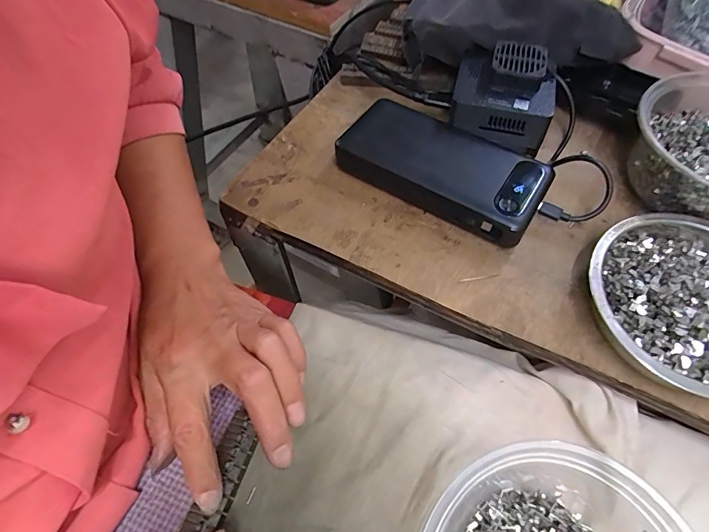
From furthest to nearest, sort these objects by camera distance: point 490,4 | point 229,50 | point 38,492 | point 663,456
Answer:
point 229,50 → point 490,4 → point 663,456 → point 38,492

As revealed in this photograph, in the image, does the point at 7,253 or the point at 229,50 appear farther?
the point at 229,50

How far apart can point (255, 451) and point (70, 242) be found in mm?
151

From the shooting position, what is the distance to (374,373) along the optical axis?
0.924 feet

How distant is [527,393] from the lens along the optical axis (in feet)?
0.905

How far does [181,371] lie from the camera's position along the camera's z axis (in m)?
0.236

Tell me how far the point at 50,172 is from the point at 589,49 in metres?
0.377

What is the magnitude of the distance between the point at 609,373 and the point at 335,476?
17.6 centimetres

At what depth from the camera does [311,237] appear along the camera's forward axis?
0.311m

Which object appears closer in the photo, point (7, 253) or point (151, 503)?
point (7, 253)

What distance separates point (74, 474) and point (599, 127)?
1.411ft

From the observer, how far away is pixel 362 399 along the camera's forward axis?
0.272 metres

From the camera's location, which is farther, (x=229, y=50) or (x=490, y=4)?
(x=229, y=50)

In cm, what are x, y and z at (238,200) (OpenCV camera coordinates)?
(-8.8, -5.0, 33.4)

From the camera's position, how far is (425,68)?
14.44 inches

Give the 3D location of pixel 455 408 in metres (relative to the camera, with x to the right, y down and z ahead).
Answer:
(0.065, 0.091, 0.266)

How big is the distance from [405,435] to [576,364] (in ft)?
0.377

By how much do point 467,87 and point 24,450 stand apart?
0.355 meters

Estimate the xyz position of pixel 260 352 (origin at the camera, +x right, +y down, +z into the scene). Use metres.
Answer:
(-0.050, 0.046, 0.232)

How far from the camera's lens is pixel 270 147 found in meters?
0.365

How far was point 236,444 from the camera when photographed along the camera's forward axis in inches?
10.06

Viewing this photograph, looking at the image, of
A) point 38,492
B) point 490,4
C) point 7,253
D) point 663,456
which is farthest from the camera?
point 490,4

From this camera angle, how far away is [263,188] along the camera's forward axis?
13.39 inches
